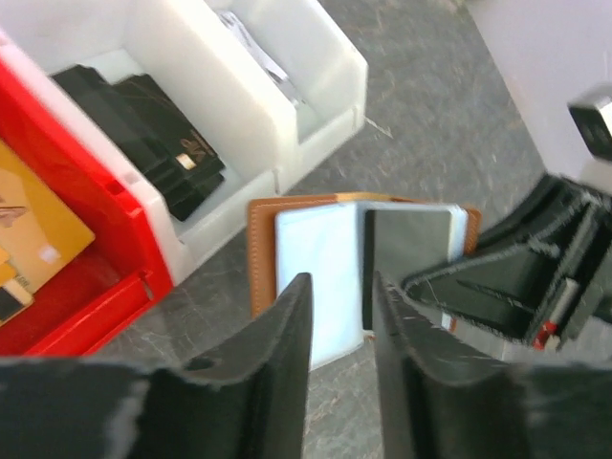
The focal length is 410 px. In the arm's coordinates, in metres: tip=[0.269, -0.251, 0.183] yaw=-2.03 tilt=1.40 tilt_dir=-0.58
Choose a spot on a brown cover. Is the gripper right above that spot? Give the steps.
Brown cover: at (264, 207)
Going straight down, the gripper lands at: (204, 358)
Offset right in the image ≈ -0.010 m (measured parallel to the ground, though from here the point appears right of the landing spot)
Offset up in the image ≈ 0.058 m
Image right, in the arm's axes = (cos(yaw), sin(yaw)) = (cos(-2.03), sin(-2.03)) = (-0.443, -0.896)
Image up, in the arm's axes = (-sin(yaw), cos(yaw)) = (0.896, -0.443)
Move = offset right · image right + offset up · image up = -0.010 · (-0.443, -0.896) + 0.058 · (0.896, -0.443) = (0.056, -0.017) m
New position = tip + move = (0.269, -0.251) + (0.056, -0.017) = (0.325, -0.268) m
Distance to move = √(0.056² + (-0.017)²) = 0.059 m
Lined up (within 0.02 m)? 0.059 ≥ 0.02, so no
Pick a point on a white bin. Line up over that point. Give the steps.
White bin: at (164, 38)
Going straight down, the gripper lands at: (204, 358)
Offset right in the image ≈ -0.075 m
Offset up in the image ≈ 0.206 m
Image right, in the arm's axes = (cos(yaw), sin(yaw)) = (cos(-2.03), sin(-2.03)) = (-0.443, -0.896)
Image up, in the arm's axes = (-sin(yaw), cos(yaw)) = (0.896, -0.443)
Move = offset right · image right + offset up · image up = -0.075 · (-0.443, -0.896) + 0.206 · (0.896, -0.443) = (0.218, -0.024) m
New position = tip + move = (0.269, -0.251) + (0.218, -0.024) = (0.487, -0.275) m
Distance to move = √(0.218² + (-0.024)²) = 0.219 m
Lined up before the move (within 0.02 m)? 0.219 ≥ 0.02, so no
